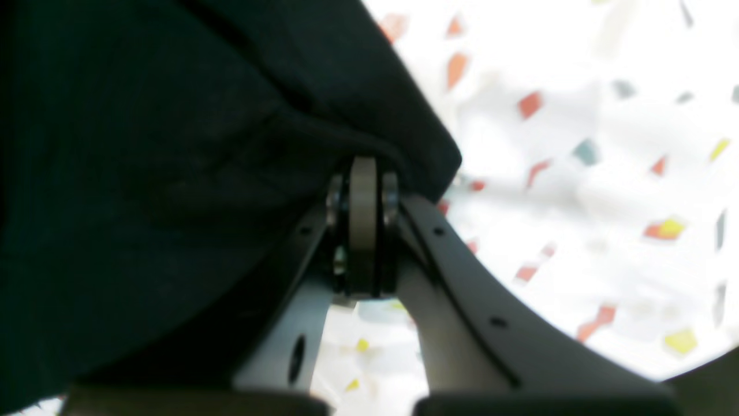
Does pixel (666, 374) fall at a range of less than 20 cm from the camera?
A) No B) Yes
B

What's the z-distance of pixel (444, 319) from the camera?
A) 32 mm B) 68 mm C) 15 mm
B

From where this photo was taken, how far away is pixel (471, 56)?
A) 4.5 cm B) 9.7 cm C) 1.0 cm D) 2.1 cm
B

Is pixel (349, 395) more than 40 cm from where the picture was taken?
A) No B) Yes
A

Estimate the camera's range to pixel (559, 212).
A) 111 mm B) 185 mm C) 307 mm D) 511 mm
A

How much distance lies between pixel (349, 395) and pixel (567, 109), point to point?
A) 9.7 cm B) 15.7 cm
B

